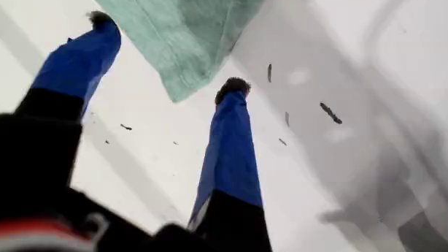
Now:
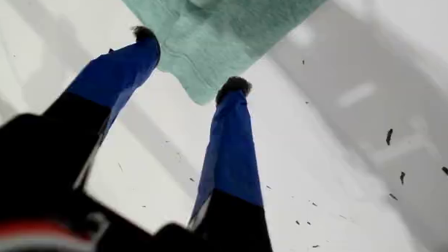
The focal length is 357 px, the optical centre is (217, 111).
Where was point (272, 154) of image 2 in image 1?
[170, 110]
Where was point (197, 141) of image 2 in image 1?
[104, 102]
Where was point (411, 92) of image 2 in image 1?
[272, 28]
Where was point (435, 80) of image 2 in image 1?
[289, 12]
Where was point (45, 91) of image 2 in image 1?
out of view
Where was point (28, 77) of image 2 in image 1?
out of view
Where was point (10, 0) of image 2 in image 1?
out of view
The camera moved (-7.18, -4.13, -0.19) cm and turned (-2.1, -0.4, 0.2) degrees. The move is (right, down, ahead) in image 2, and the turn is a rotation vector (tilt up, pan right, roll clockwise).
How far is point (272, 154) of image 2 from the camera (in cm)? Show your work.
In image 1: (170, 110)
Lens distortion: small
With the camera's turn undone = (170, 110) rotated by (2.1, 0.4, -0.2) degrees = (172, 97)
Disparity in x = 172 - 272 = -100 px
Pixels from centre = 172 - 217 = -45 px
Depth = (focal length * move right - pixels from centre * move ahead) / disparity = (357 * (-7.18) - (-45) * (-0.19)) / (-100) = (-2563.26 - 8.55) / (-100) = -2571.81 / (-100) = 25.7 cm
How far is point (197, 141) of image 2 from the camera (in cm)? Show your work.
In image 1: (104, 102)
Lens distortion: small
With the camera's turn undone = (104, 102) rotated by (2.1, 0.4, -0.2) degrees = (107, 89)
Disparity in x = 107 - 197 = -90 px
Pixels from centre = 107 - 217 = -110 px
Depth = (focal length * move right - pixels from centre * move ahead) / disparity = (357 * (-7.18) - (-110) * (-0.19)) / (-90) = (-2563.26 - 20.9) / (-90) = -2584.16 / (-90) = 28.7 cm
